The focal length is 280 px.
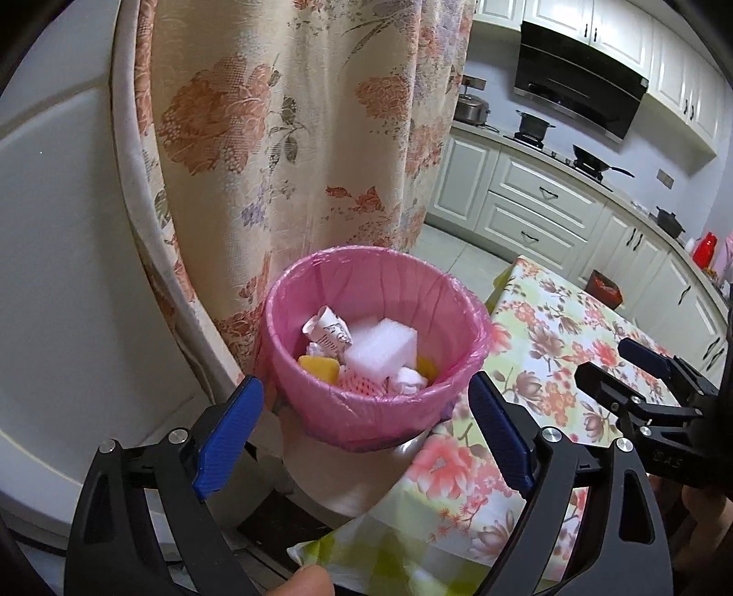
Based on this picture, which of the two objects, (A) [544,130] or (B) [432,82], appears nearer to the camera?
(B) [432,82]

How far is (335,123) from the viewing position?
294 millimetres

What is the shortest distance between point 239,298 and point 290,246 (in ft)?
0.415

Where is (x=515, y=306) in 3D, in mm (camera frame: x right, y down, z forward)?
(264, 6, 459)

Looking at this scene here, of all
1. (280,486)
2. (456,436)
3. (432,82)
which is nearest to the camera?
(456,436)

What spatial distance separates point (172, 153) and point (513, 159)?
1779 mm

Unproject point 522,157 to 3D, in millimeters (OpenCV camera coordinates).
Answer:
(924, -876, 1350)

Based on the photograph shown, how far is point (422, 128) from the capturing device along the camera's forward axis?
17.71 inches

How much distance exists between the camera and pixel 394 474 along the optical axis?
1.084ft

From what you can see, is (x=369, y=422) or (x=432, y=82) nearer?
(x=369, y=422)

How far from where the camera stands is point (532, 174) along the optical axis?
1369 mm

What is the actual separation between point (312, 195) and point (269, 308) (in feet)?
0.510

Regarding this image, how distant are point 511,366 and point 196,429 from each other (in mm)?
391

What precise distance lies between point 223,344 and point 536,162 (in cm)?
179.9

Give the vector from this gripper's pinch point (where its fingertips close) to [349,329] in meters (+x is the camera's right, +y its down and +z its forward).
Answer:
(-0.029, 0.007, 0.316)

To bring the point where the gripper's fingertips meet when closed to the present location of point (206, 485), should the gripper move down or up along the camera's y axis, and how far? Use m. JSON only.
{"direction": "down", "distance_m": 0.019}

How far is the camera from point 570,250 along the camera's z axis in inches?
57.41

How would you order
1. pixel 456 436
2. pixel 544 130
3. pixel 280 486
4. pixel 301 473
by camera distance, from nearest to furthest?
pixel 456 436, pixel 301 473, pixel 280 486, pixel 544 130

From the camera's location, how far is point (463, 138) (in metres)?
1.485

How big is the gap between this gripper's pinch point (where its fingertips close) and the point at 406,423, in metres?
0.130

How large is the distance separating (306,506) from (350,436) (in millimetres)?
621

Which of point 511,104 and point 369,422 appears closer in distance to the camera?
point 369,422

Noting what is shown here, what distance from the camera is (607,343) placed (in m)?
0.422

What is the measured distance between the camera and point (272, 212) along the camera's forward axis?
29.1cm

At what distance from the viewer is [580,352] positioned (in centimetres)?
39.4

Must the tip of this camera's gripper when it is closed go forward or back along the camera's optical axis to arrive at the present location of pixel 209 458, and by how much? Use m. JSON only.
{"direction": "back", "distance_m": 0.064}

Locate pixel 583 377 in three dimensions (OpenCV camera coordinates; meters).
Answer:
(0.134, 0.046, 0.134)
